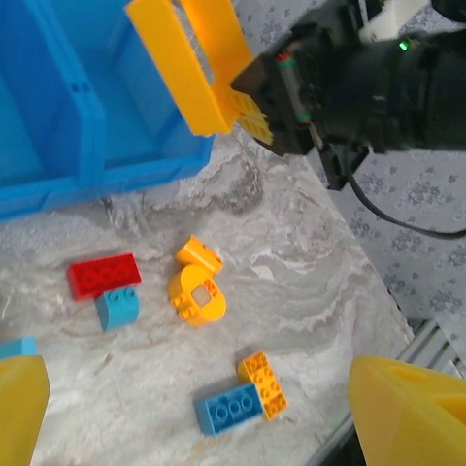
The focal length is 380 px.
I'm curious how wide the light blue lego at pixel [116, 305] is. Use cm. It measures about 3.8 cm.
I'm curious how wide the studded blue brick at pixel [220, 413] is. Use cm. It measures about 3.2 cm.
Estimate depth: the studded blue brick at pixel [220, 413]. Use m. About 0.366 m.
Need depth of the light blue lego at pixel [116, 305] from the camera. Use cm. About 34.7 cm from the camera.
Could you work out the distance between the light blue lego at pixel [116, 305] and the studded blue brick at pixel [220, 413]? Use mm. ~146 mm
